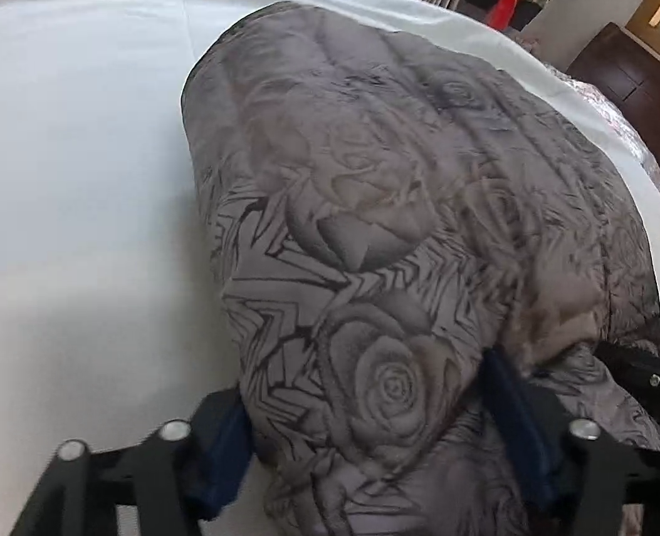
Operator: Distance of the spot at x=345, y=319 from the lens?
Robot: 0.094 metres, roughly.
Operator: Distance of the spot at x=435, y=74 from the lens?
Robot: 0.158 metres, roughly.
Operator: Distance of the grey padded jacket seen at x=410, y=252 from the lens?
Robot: 0.102 metres, roughly.
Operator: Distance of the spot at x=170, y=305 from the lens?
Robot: 0.149 metres, roughly.
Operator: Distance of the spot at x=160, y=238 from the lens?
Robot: 0.165 metres, roughly.
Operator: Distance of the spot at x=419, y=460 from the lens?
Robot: 0.084 metres, roughly.
